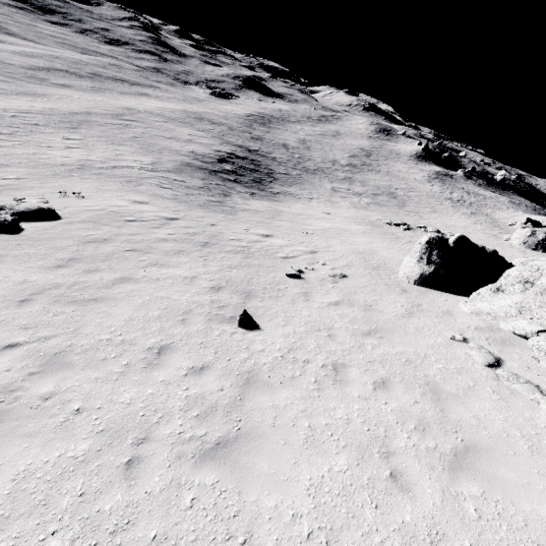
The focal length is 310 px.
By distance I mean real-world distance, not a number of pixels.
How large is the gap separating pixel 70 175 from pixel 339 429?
2434 cm

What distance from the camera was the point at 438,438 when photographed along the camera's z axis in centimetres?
605

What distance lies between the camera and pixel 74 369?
6.52 metres

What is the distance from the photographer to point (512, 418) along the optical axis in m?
6.69

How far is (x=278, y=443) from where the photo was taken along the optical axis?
5599mm

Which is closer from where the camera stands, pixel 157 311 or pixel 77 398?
pixel 77 398

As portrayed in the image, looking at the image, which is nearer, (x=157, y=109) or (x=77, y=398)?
(x=77, y=398)

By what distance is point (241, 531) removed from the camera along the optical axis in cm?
425

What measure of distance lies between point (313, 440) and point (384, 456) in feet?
4.07

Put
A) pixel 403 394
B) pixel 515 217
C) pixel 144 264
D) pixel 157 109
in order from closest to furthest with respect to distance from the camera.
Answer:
pixel 403 394 < pixel 144 264 < pixel 515 217 < pixel 157 109

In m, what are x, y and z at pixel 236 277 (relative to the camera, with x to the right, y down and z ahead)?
(-1.39, 0.17, 12.05)

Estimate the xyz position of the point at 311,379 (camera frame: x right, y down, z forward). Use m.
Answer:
(0.88, 2.43, 7.29)

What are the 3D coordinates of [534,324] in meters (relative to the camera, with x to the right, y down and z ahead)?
(8.53, 1.65, 10.29)

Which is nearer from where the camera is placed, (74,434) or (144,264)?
(74,434)

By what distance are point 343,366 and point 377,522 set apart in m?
3.56

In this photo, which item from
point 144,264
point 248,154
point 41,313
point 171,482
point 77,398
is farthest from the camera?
point 248,154

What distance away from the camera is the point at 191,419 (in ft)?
19.2

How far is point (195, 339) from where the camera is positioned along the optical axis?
8028 mm

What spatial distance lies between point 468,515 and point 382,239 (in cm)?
2060

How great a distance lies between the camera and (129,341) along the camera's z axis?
298 inches

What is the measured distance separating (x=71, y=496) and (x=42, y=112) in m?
46.1

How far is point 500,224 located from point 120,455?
61109 millimetres

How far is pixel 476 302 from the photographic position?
12.0 m
